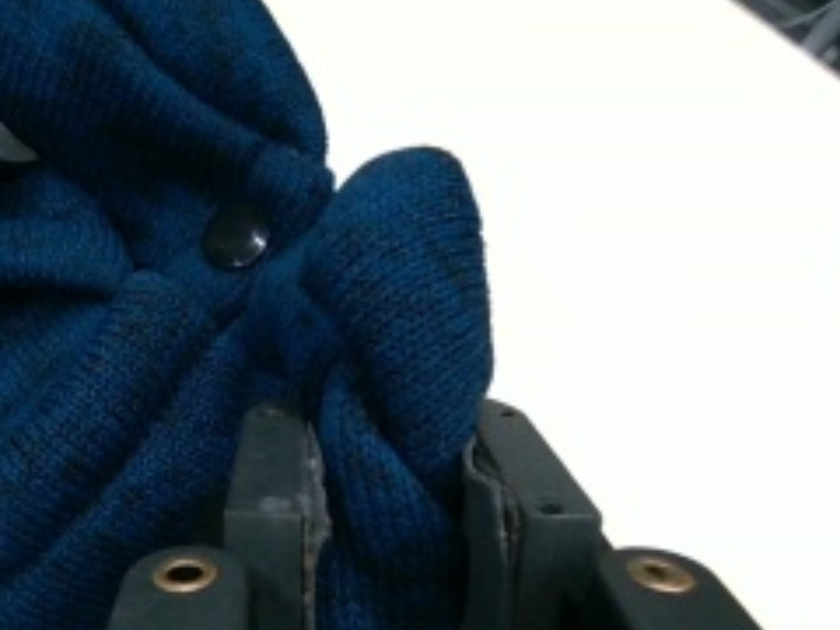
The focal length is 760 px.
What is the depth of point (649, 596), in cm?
6.6
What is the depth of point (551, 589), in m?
0.075
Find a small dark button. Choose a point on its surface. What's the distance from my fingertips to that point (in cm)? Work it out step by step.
Where the fingertips would meet: pixel (373, 453), depth ≈ 11.2 cm
Small dark button: pixel (236, 239), depth ≈ 12.3 cm
Forward = object depth - fingertip depth = 12.3 - 11.2 = 1.1 cm
Right of the fingertips ≈ -2.1 cm
Down from the fingertips ≈ -3.4 cm
Distance = sqrt(forward^2 + right^2 + down^2) = sqrt(1.1^2 + (-2.1)^2 + (-3.4)^2) = 4.1 cm
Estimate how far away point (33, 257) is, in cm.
10.6
